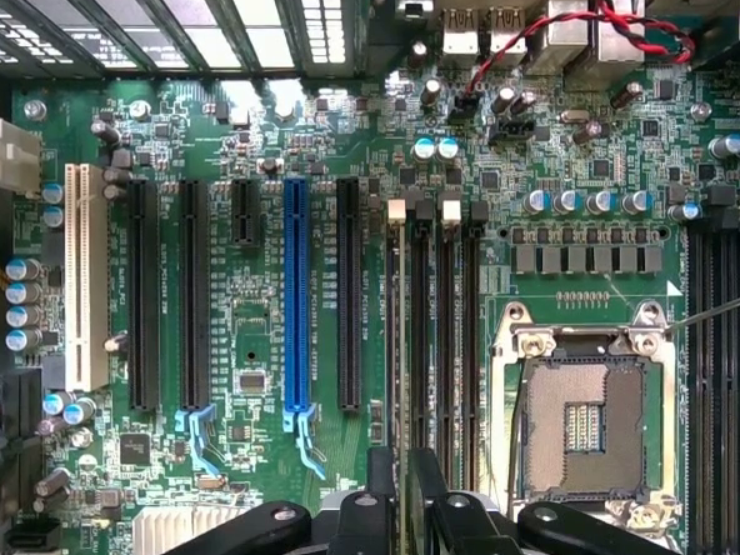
The bare CPU socket at pixel (x=585, y=424): less than 40 cm from camera? Format: JSON
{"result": true}
Where along the depth axis is the surface at (x=223, y=280), counting from the camera, in cm? Format: JSON
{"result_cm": 19.9}
Compute the depth of the ram at pixel (x=396, y=348) in camera coordinates. In cm, please. Format: JSON
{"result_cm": 19.8}
how far the surface at (x=198, y=473) from the bare CPU socket at pixel (x=585, y=424)
In cm, please. Format: JSON
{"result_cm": 15.9}
If I'm looking through this camera, how far away is the surface at (x=198, y=473), in cm? Format: JSON
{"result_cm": 19.8}
distance from camera to the surface at (x=620, y=190), in cm? Format: JSON
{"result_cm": 20.3}
Along the viewing direction, how far away is the surface at (x=108, y=443), in cm? Format: JSON
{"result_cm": 19.7}
Straight-line distance, the surface at (x=223, y=280) to the ram at pixel (x=396, y=348), in cm? Format: JSON
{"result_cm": 7.5}
